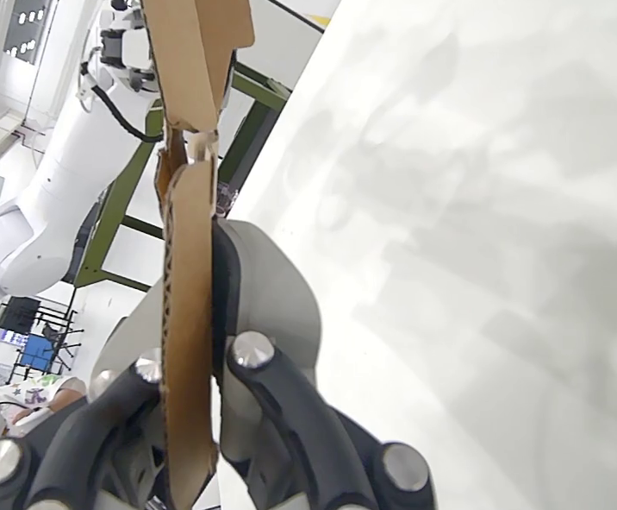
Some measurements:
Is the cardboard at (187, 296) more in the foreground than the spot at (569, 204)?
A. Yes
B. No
A. Yes
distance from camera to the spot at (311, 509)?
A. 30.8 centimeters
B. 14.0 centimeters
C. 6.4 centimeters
C. 6.4 centimeters
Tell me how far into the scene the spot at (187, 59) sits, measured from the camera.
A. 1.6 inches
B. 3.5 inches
B. 3.5 inches
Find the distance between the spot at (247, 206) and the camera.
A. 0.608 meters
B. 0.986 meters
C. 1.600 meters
A. 0.608 meters
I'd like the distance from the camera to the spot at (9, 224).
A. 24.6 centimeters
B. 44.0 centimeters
B. 44.0 centimeters
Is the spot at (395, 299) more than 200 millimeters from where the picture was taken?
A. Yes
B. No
A. Yes
